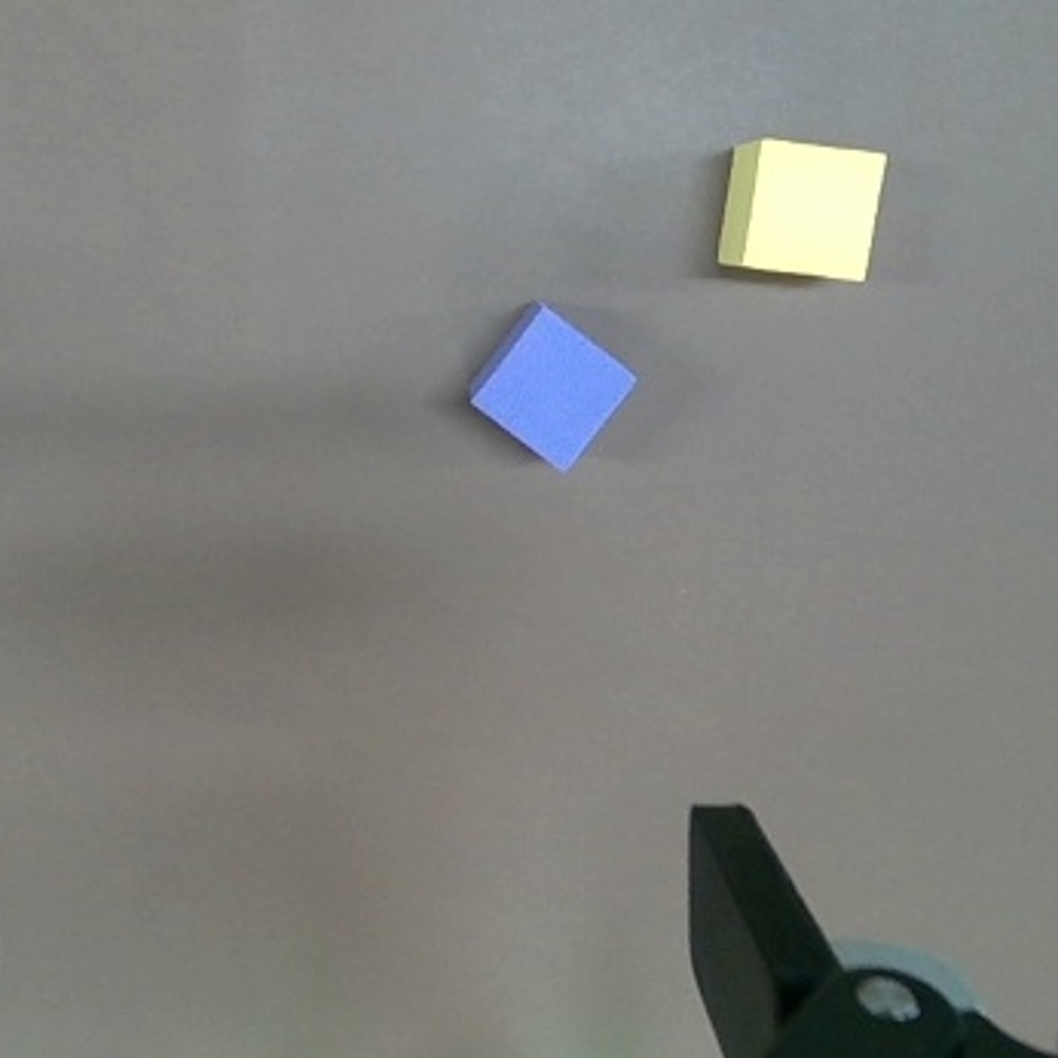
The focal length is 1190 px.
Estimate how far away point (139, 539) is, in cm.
66.9
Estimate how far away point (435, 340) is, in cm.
64.5
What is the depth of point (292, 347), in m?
0.649
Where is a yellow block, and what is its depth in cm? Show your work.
Position in the image: (802, 203)
Edges: (728, 200), (877, 218)
Span in pixels = sqrt((877 - 728)^2 + (218 - 200)^2) = 150 px
Actual span ≈ 7.2 cm
Depth = focal length * actual span / span in pixels = 1190 * 7.2 / 150 = 57.1 cm
